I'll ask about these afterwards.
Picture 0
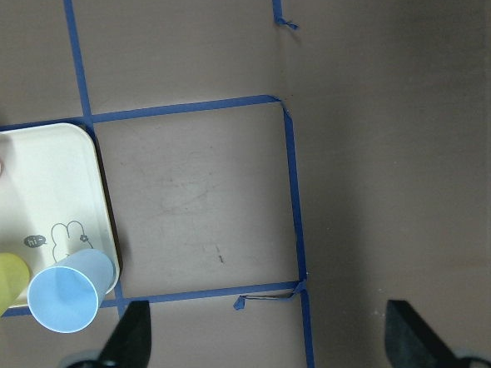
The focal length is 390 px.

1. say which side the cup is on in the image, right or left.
left
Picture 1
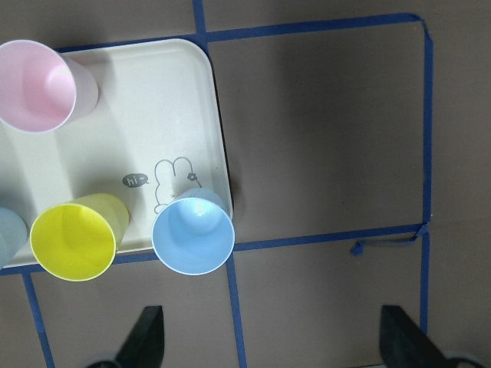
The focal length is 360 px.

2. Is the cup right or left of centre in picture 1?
left
